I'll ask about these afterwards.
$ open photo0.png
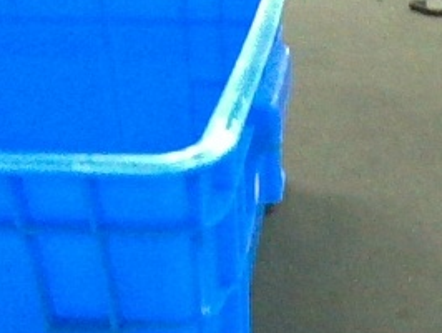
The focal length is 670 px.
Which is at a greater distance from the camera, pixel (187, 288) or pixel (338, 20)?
Pixel (338, 20)
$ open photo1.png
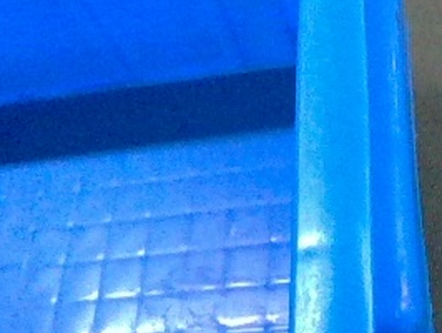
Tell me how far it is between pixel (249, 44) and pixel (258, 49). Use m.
About 0.005 meters
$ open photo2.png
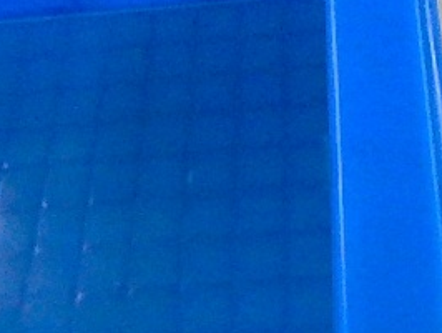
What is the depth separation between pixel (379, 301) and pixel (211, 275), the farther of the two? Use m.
About 0.184 meters
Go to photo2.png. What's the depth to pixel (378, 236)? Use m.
About 0.088 meters
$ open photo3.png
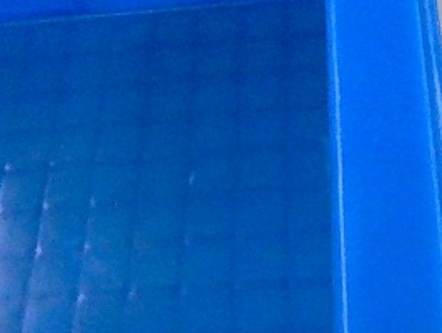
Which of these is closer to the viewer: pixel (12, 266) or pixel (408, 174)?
Pixel (408, 174)
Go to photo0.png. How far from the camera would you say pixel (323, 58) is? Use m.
About 0.939 meters
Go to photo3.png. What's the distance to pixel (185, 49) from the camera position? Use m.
About 0.324 meters
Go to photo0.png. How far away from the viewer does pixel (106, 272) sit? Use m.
About 0.268 meters
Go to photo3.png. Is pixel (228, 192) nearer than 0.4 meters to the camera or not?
Yes
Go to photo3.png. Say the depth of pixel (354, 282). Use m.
About 0.085 meters
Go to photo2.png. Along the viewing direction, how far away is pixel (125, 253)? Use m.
About 0.278 meters
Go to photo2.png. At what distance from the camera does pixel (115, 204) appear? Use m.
About 0.290 meters
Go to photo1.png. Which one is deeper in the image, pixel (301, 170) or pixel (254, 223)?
Pixel (254, 223)
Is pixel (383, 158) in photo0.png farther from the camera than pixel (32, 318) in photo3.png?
Yes
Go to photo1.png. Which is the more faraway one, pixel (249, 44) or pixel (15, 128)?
Pixel (15, 128)
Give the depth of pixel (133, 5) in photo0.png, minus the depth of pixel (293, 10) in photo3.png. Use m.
0.216 meters
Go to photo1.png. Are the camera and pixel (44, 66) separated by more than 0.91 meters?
No
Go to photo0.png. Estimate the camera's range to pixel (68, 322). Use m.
About 0.284 meters
